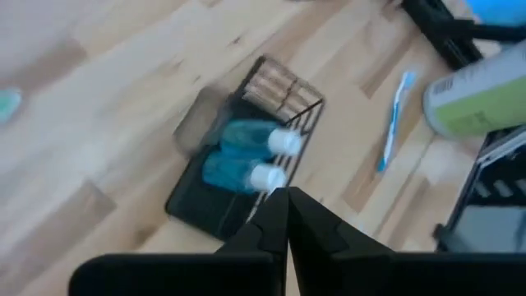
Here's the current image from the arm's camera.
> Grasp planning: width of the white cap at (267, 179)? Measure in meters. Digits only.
0.031
